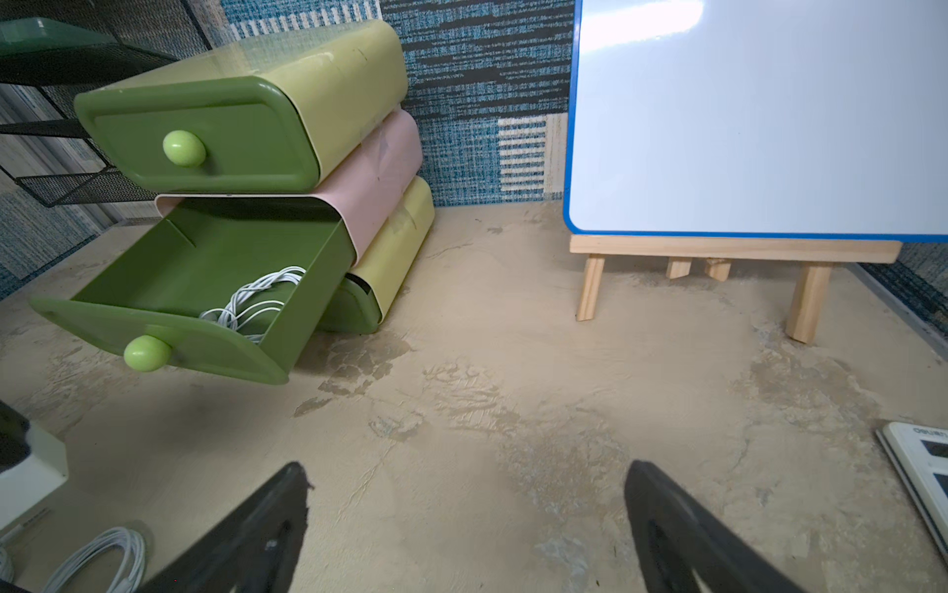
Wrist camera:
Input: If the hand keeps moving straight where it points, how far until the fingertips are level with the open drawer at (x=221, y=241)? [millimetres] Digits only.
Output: 284
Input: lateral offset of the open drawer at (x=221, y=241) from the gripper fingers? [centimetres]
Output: left: 27.3
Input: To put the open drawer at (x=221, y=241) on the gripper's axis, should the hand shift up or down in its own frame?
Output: down
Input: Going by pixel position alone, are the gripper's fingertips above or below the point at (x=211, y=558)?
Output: above
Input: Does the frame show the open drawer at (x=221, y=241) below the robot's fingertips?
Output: no
